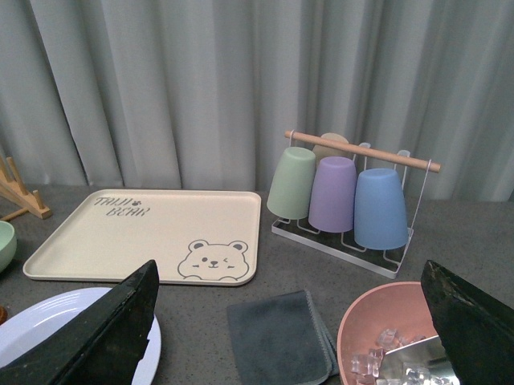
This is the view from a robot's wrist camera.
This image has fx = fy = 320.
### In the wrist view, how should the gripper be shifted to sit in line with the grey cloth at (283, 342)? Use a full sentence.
You point straight at the grey cloth after moving 2.3 cm right and 28.7 cm down.

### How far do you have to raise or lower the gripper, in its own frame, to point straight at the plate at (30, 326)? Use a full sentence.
In the tool frame, the up-or-down offset from the tool line to the plate at (30, 326) is 27.7 cm down.

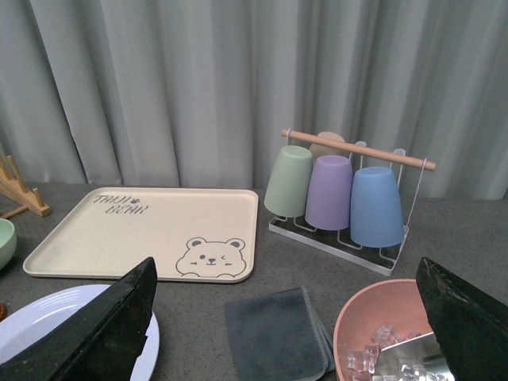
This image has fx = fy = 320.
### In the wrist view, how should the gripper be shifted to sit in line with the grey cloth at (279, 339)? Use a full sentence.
You point straight at the grey cloth after moving 2.3 cm right and 28.7 cm down.

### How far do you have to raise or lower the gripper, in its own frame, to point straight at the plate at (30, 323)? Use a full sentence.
In the tool frame, the up-or-down offset from the tool line to the plate at (30, 323) is 27.7 cm down.

